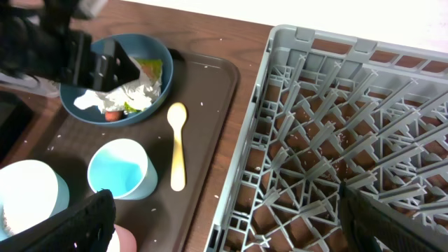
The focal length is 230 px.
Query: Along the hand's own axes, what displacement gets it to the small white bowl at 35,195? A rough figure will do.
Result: left 291 millimeters, down 174 millimeters, forward 198 millimeters
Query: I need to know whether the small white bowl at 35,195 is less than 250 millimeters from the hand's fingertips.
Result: nope
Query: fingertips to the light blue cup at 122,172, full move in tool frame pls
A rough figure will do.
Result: left 145 millimeters, down 127 millimeters, forward 196 millimeters
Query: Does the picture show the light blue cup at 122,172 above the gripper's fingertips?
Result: yep
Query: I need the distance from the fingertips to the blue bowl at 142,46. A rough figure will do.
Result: approximately 432 millimeters
